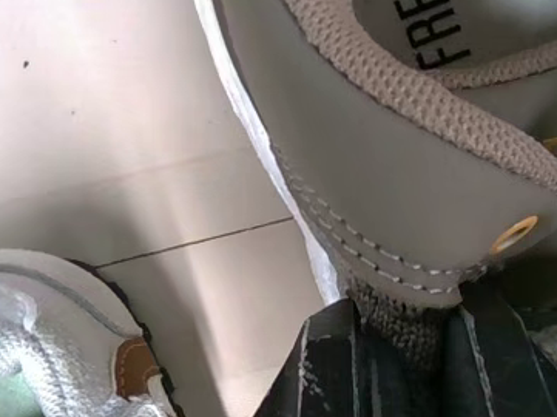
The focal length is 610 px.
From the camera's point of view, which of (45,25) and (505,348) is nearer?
(505,348)

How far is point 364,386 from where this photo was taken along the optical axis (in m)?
0.07

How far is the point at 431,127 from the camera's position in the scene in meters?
0.06

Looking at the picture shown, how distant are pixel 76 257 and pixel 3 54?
0.06 m

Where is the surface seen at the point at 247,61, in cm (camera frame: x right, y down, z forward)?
(-0.3, -1.7, 7.3)

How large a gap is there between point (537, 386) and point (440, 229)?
0.066ft

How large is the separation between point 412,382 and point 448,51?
0.05 m

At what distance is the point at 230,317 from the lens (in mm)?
153

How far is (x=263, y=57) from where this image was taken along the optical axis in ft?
0.23

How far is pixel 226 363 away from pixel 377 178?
0.316 feet

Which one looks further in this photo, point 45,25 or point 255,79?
point 45,25

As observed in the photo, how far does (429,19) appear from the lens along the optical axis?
3.94 inches

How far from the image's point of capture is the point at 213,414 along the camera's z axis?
0.15 metres

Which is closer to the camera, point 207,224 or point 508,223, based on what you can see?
point 508,223

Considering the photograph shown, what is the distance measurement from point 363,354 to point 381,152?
0.078 ft

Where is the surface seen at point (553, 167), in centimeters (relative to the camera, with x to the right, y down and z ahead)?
(3.0, -0.5, 6.5)

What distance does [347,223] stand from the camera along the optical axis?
0.07 metres

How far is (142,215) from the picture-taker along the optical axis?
0.525 feet

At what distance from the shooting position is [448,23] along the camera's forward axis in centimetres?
9.9

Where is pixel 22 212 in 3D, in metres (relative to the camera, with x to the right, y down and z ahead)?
(-0.065, 0.001, 0.164)

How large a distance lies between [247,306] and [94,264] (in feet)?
0.13
